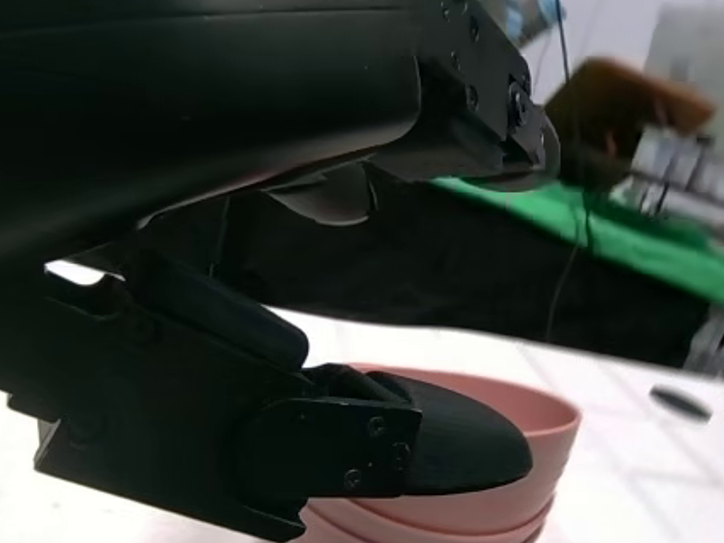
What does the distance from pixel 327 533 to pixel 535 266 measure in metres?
0.76

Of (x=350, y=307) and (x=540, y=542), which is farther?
(x=350, y=307)

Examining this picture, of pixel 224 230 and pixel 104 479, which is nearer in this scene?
pixel 104 479

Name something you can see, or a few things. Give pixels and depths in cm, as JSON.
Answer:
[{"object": "green-covered table", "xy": [629, 242], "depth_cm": 97.1}]

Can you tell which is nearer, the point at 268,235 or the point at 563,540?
the point at 563,540

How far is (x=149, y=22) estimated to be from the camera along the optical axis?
2.60 inches

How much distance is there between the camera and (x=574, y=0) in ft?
6.95

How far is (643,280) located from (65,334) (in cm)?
100.1

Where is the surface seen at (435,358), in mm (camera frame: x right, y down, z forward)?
(61, 72, 556)

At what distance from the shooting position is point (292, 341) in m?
0.12

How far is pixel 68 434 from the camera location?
97mm

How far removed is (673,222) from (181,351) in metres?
1.16

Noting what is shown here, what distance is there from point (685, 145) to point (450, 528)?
89.7 centimetres

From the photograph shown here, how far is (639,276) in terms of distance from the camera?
98.0 cm

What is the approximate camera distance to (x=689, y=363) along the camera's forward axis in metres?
1.07

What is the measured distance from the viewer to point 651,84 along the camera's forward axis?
1053 mm

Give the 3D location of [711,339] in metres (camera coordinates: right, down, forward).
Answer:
(0.590, 0.114, 1.081)

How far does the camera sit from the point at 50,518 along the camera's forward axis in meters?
0.28
